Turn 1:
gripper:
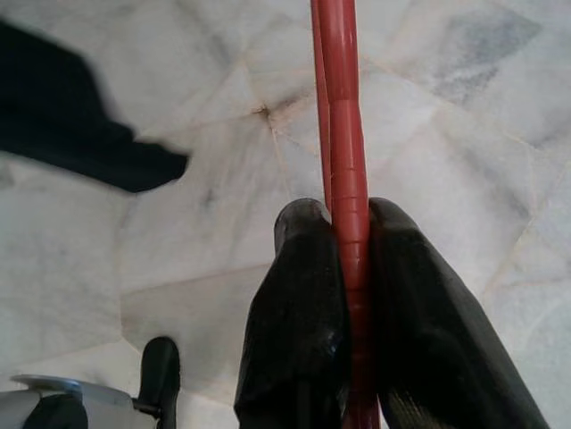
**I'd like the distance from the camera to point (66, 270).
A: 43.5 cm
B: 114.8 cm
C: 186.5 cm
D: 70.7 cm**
D

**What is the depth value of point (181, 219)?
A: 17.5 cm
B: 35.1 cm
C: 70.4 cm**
C

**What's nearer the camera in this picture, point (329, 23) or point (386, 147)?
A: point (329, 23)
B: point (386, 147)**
A

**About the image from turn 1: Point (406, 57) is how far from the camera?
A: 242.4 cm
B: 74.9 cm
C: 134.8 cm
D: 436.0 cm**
B

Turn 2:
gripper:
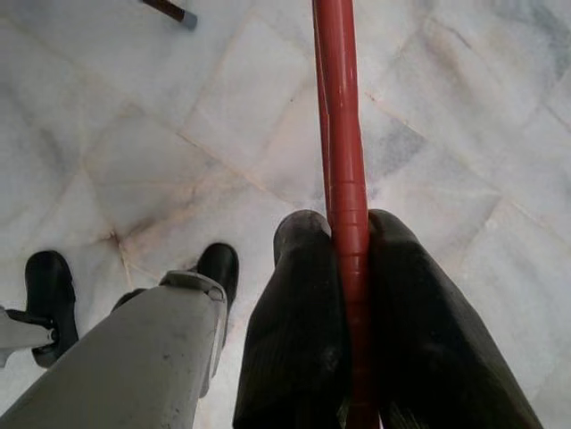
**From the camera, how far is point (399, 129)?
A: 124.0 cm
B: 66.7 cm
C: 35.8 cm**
B

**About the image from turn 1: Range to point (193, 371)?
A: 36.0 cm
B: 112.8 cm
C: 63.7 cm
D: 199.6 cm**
C

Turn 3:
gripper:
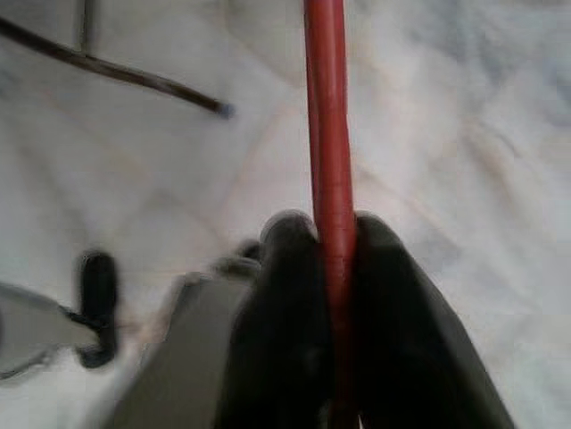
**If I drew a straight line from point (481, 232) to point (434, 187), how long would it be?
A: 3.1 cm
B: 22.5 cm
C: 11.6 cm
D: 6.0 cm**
C

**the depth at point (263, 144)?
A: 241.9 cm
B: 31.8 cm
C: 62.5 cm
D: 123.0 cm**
C

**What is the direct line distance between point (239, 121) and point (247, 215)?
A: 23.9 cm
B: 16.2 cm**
B

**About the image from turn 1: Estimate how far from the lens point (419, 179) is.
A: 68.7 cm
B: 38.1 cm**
A

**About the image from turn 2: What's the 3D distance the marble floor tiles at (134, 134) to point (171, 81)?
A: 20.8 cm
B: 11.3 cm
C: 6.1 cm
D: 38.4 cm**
B

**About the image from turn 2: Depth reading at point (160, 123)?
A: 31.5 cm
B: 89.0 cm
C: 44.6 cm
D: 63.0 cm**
D

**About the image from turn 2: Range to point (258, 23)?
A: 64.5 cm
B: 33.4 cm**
A

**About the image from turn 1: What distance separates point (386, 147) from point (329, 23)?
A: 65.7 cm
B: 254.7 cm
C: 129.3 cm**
A

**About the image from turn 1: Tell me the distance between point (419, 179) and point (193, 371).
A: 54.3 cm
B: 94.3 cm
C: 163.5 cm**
A

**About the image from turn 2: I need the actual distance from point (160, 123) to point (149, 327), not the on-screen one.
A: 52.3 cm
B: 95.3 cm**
A

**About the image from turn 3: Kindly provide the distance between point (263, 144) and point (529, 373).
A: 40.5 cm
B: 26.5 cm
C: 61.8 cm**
C

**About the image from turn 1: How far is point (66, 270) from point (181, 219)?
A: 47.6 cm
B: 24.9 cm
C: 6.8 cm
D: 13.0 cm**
B

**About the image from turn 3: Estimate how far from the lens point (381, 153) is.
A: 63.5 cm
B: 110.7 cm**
A

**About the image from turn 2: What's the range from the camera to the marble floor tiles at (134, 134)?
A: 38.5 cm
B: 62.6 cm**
B

